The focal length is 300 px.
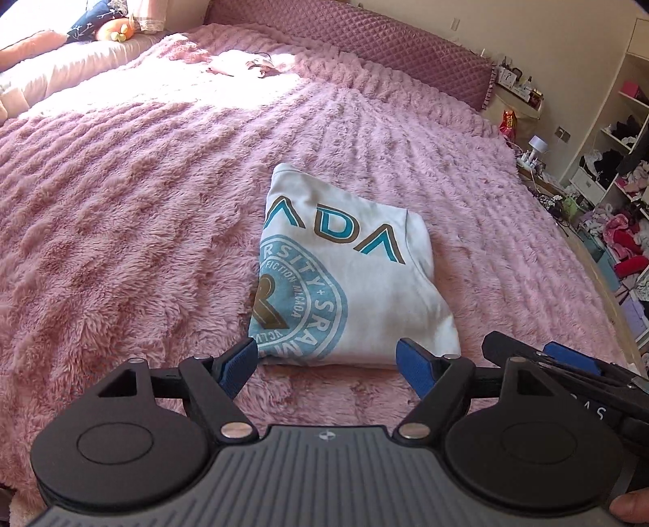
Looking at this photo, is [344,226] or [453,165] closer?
[344,226]

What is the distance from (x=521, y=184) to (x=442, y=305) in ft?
3.633

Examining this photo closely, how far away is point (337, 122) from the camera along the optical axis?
2.757 ft

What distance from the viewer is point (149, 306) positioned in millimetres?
269

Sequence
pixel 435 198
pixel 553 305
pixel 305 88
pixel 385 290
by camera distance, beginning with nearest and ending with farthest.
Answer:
pixel 385 290
pixel 553 305
pixel 435 198
pixel 305 88

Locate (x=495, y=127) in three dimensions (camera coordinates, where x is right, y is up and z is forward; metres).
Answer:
(0.961, 0.818, 1.403)

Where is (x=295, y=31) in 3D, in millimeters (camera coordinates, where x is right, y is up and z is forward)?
(-210, 1546, 1501)

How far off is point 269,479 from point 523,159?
1800mm

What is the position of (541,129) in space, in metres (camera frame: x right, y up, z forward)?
(1.763, 1.162, 1.830)

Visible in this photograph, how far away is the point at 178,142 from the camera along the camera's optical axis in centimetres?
49.7

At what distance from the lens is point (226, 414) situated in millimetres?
66

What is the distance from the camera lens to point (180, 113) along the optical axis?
24.31 inches

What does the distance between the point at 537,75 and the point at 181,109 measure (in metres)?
2.448

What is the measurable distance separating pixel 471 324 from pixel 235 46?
67.66 inches

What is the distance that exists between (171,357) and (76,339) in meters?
0.104

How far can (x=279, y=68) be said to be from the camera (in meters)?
1.297

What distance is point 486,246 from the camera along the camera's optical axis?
1.834ft

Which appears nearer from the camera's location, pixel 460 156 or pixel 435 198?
pixel 435 198

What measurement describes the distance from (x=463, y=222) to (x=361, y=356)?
1.445 ft

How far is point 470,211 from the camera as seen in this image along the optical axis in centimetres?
62.0

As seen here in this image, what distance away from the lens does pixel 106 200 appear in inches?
13.52

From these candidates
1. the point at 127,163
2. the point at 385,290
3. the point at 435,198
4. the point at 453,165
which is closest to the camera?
the point at 385,290

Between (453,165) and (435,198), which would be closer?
(435,198)
